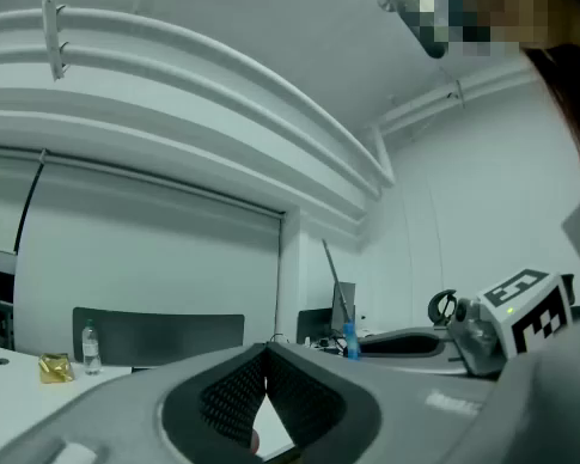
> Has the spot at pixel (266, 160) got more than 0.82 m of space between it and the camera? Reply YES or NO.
YES
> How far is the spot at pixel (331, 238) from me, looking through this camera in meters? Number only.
1.74
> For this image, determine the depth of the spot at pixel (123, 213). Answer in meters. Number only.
0.80
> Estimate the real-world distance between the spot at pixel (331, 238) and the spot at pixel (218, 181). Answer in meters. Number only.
1.14
